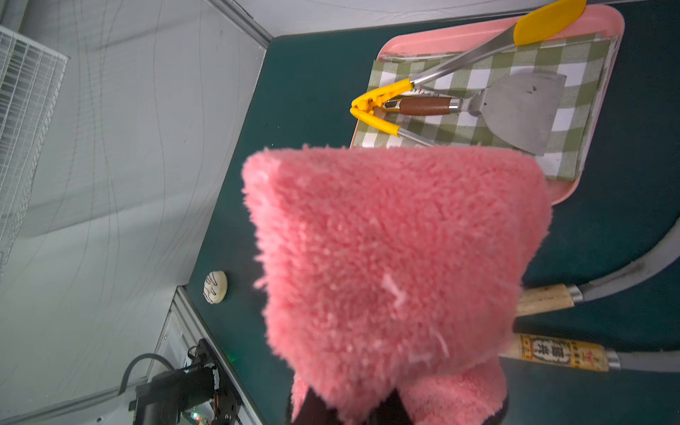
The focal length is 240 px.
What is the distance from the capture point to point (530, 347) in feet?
0.790

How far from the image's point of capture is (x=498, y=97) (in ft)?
0.938

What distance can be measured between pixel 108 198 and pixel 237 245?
30.3cm

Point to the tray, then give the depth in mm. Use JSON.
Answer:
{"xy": [568, 189], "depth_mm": 251}

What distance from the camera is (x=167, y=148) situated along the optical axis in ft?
1.990

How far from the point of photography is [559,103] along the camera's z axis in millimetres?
270

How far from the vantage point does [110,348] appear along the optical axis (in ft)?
2.057

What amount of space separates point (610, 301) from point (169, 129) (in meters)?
0.837

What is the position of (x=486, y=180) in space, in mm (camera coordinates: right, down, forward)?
(37, -7, 64)

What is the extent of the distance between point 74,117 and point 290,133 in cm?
42.8

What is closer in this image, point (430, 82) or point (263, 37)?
point (430, 82)

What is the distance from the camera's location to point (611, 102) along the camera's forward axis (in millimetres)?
255

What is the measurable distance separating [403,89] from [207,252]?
0.627 m

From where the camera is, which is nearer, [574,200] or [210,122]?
[574,200]

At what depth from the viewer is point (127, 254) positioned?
60.2 cm

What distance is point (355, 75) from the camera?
475mm

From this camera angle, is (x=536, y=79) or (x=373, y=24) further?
(x=373, y=24)

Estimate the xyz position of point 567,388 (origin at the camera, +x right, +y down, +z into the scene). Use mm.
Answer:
(217, 167, 235)
